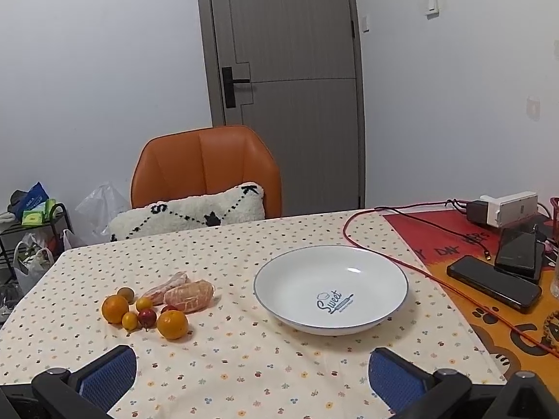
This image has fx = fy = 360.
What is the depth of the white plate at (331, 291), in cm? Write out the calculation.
Real span ≈ 20.2 cm
Edge pixels: (254, 290), (407, 290)
Span in the image = 407 - 254 = 153 px
Distance from the camera = focal length × real span / span in the image = 360 × 20.2 / 153 = 47.5 cm
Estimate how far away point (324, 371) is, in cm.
38.3
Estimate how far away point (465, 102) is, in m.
0.990
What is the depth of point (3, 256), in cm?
208.9
